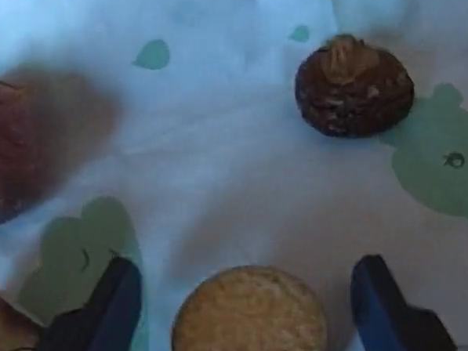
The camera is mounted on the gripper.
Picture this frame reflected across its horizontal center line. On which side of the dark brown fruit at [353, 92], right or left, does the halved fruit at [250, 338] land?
Left.
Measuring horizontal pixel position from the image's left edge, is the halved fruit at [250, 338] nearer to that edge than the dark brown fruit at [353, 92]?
Yes.
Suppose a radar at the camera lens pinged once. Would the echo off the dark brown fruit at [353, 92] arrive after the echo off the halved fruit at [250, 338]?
Yes.
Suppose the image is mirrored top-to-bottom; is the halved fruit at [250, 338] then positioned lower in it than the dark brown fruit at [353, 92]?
No.
